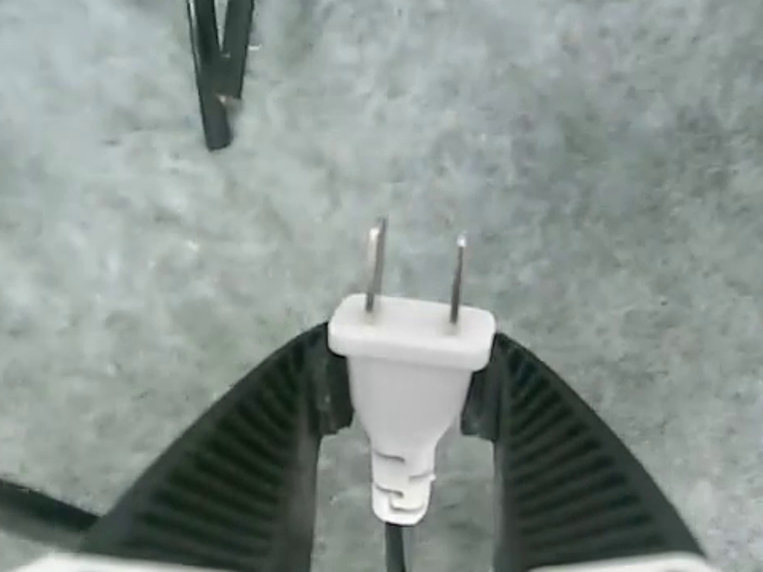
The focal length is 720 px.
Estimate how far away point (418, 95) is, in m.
0.164
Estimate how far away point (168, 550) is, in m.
0.079
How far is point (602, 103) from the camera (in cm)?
16.8
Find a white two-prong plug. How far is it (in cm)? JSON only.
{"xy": [415, 352], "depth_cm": 11.9}
